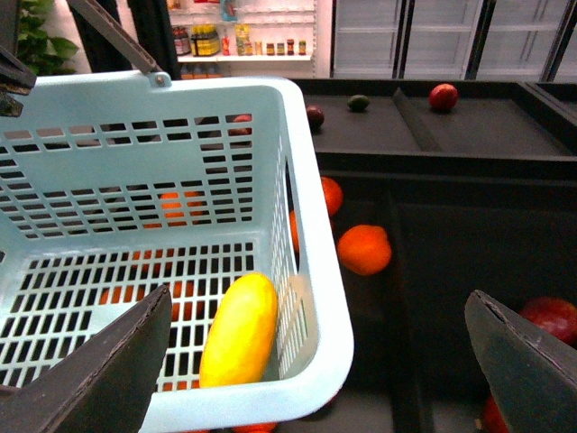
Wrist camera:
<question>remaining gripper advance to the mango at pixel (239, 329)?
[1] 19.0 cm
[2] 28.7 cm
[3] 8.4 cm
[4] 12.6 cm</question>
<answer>[4] 12.6 cm</answer>
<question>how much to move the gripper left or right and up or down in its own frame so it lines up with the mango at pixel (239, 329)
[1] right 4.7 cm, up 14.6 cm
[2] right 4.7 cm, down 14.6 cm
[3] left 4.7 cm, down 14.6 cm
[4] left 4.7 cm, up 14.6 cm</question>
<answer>[3] left 4.7 cm, down 14.6 cm</answer>
